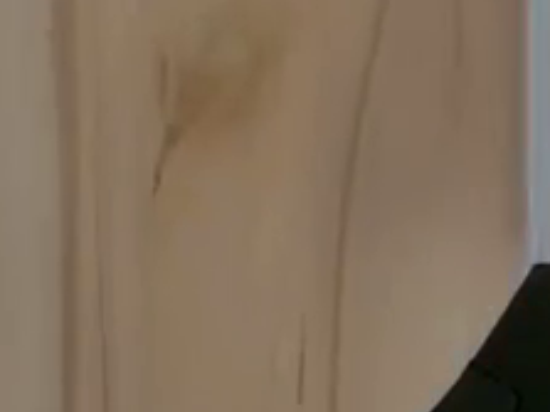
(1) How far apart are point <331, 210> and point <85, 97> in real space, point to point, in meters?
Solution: about 0.067 m
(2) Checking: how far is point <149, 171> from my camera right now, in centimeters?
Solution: about 21.3 cm
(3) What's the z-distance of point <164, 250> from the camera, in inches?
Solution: about 8.5 in
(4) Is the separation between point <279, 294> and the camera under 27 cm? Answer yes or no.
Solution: yes
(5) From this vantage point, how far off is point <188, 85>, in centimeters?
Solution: about 20.8 cm
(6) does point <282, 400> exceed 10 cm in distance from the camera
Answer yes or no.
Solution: yes
